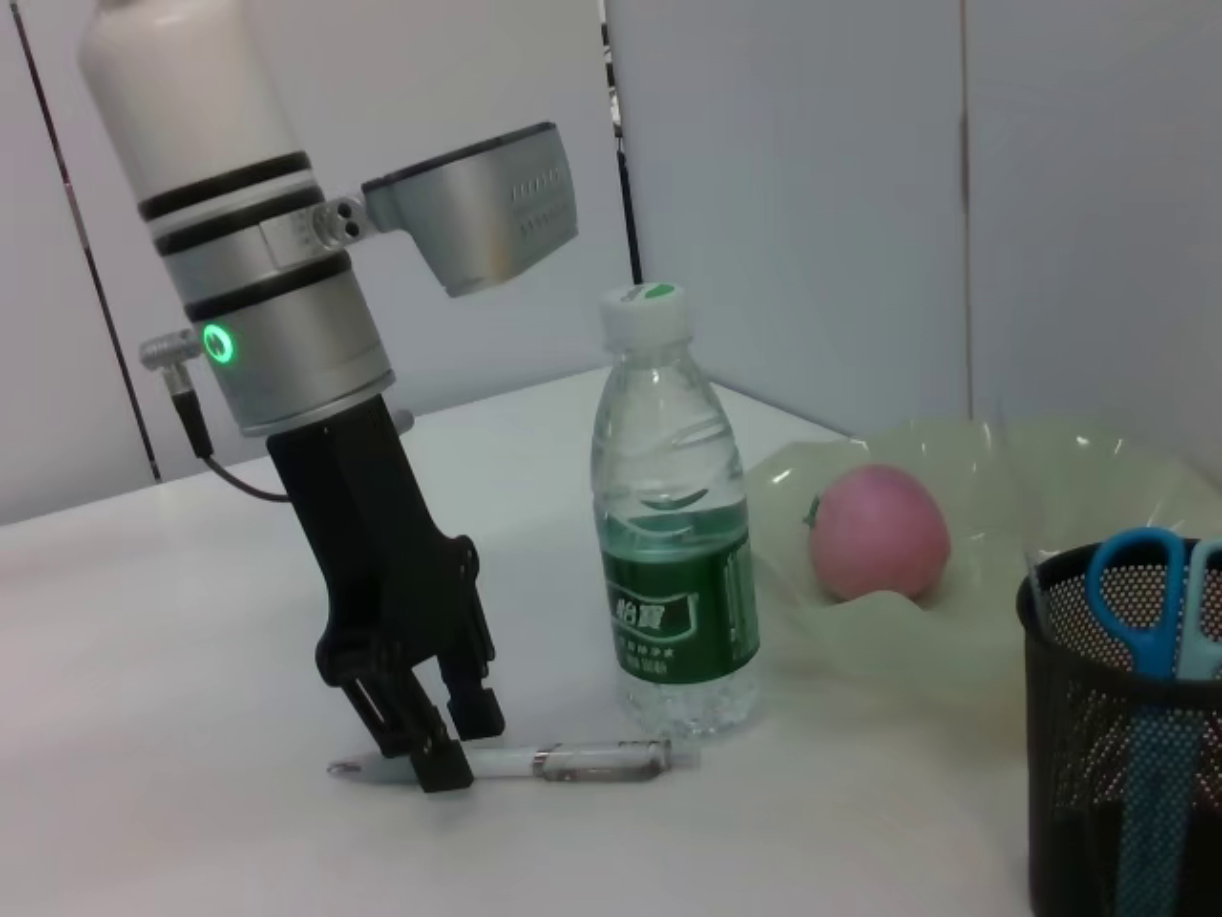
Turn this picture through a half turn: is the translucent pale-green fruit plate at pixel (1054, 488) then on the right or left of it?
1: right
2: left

2

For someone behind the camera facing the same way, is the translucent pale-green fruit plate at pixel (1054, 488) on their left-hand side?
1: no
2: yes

1

